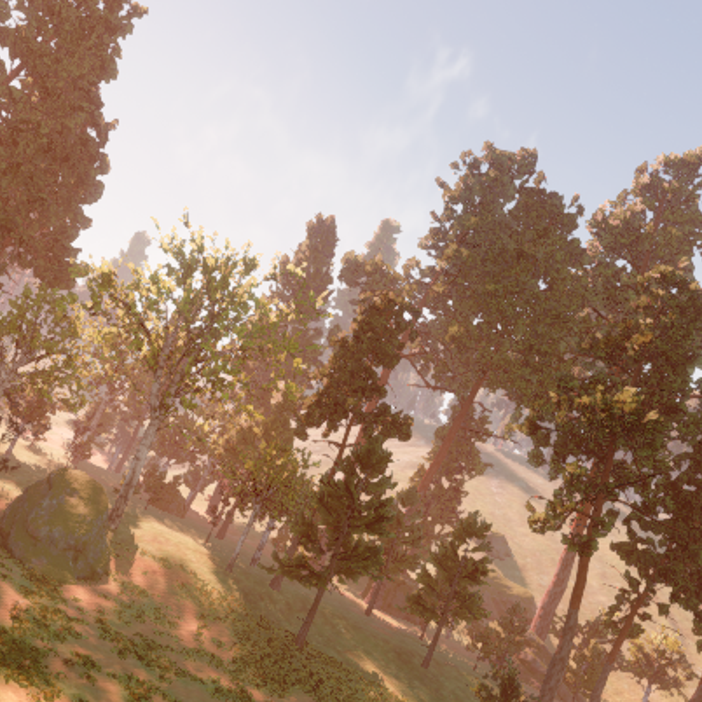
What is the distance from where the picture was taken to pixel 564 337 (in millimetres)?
59905

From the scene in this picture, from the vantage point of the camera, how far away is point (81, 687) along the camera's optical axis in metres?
18.8

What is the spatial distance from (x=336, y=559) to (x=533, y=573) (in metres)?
52.2

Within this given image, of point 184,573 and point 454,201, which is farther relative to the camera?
point 454,201

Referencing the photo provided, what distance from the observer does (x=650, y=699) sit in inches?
2398

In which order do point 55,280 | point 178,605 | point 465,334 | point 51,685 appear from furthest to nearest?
1. point 465,334
2. point 55,280
3. point 178,605
4. point 51,685

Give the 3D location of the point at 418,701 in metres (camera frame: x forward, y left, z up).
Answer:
(34.49, -4.06, -21.91)

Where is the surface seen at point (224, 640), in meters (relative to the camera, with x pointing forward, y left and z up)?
(30.84, 7.39, -16.71)

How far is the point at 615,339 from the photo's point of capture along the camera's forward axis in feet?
153

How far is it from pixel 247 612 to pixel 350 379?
677 inches

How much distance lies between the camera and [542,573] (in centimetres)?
7816

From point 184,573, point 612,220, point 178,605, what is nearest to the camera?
point 178,605

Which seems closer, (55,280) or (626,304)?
(55,280)

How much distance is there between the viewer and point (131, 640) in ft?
84.4

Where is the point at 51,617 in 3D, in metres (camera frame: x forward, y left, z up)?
(22.65, 13.16, -11.68)

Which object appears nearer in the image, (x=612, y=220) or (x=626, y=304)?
(x=626, y=304)

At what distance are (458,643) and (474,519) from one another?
2255cm

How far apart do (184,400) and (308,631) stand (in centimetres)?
1690

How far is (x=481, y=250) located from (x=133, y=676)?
184ft

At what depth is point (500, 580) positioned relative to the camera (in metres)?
67.6

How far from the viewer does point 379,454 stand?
37.0m

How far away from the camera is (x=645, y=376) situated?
47226 millimetres

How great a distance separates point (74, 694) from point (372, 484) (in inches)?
856
